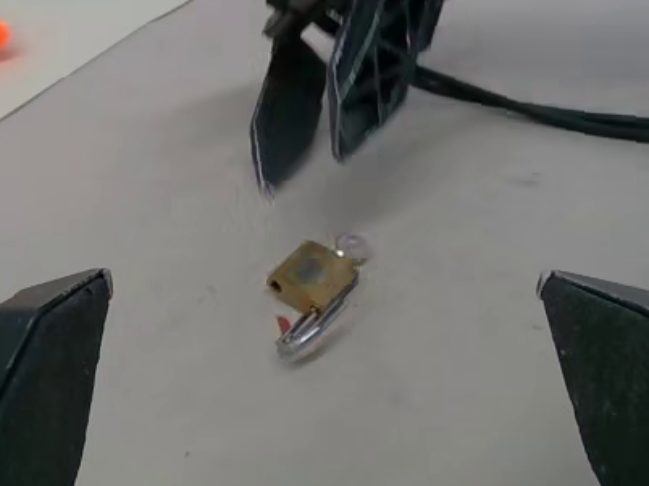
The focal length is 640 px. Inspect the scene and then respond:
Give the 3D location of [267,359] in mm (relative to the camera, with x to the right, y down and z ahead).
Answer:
(-18, 36, 198)

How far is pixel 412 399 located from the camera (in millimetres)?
187

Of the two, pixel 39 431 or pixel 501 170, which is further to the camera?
pixel 501 170

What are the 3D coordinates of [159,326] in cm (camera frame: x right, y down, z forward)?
(-5.5, 2.8, 20.9)

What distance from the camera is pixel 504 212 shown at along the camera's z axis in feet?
0.83

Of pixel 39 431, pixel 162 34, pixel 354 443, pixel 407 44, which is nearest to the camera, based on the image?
pixel 39 431

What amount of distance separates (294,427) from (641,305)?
118 millimetres

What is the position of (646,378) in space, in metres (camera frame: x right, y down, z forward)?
(0.038, 0.016, 0.079)

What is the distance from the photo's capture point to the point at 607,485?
0.09 m

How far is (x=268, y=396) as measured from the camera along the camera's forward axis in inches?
7.37

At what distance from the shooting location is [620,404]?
0.08 meters

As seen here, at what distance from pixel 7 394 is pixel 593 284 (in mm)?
78

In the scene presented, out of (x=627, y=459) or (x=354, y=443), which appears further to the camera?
(x=354, y=443)

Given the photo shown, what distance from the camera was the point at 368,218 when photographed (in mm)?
251

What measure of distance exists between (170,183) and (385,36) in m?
0.11

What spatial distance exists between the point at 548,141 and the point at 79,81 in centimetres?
26.4

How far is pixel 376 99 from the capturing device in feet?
0.76

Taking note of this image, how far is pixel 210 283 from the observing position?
0.741ft

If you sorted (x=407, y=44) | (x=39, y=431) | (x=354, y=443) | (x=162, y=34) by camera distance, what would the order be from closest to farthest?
1. (x=39, y=431)
2. (x=354, y=443)
3. (x=407, y=44)
4. (x=162, y=34)

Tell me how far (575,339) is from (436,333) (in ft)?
0.37

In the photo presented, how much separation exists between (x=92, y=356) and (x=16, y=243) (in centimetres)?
18.6

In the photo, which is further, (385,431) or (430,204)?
(430,204)

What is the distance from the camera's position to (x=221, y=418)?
0.592 ft
